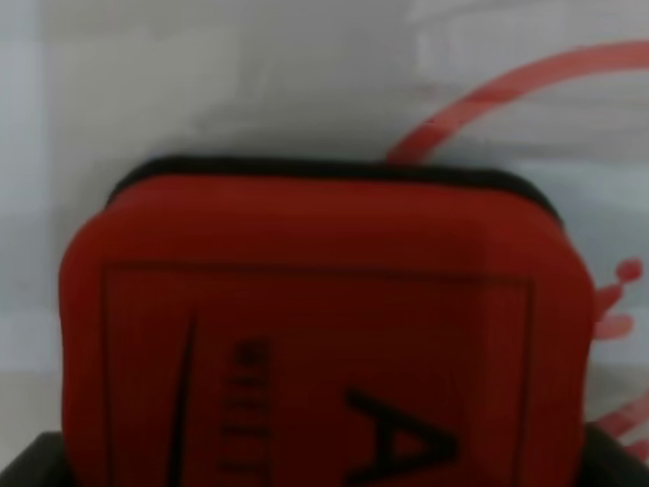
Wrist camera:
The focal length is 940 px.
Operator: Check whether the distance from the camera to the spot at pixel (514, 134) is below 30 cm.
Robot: yes
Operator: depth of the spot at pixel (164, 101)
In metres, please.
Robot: 0.106 m
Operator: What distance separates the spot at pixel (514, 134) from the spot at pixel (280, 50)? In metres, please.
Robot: 0.028 m
